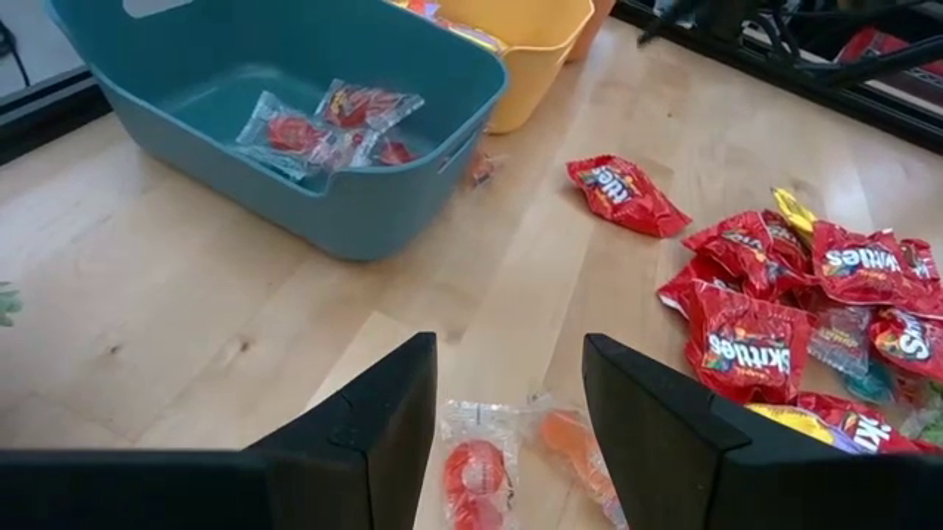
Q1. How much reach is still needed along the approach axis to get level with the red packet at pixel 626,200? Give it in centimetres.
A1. 23.2 cm

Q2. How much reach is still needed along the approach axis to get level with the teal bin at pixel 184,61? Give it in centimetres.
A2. 22.8 cm

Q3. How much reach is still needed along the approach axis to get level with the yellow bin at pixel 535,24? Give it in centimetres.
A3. 36.3 cm

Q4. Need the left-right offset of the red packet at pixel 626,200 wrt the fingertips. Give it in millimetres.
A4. right by 94 mm

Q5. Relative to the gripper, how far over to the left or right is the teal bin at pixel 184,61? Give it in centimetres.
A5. left by 19.5 cm

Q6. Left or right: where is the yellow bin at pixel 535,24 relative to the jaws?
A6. right

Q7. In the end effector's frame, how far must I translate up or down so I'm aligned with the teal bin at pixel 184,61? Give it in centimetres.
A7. up by 7.8 cm

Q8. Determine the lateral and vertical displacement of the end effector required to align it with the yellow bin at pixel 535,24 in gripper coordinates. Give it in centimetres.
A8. right by 4.0 cm, then up by 11.5 cm

